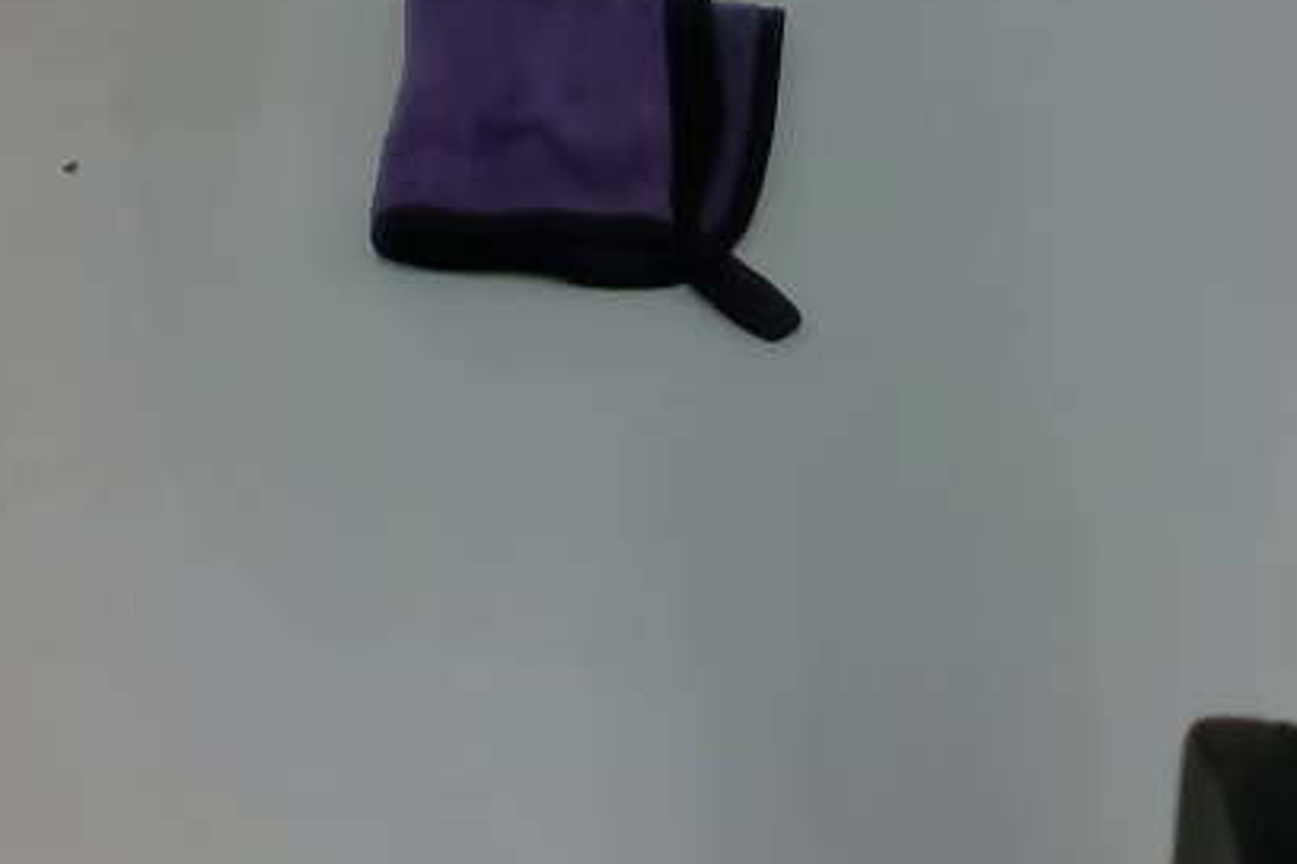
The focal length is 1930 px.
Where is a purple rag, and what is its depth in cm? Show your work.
Position in the image: (584, 116)
Endpoints: (396, 110), (765, 164)
Span in pixels = √((765 − 396)² + (164 − 110)²) = 373 px
Real span ≈ 11.2 cm
Depth = focal length × real span / span in pixels = 1930 × 11.2 / 373 = 58.0 cm
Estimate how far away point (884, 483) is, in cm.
53.5
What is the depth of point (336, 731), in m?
0.493
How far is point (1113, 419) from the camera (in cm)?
54.7
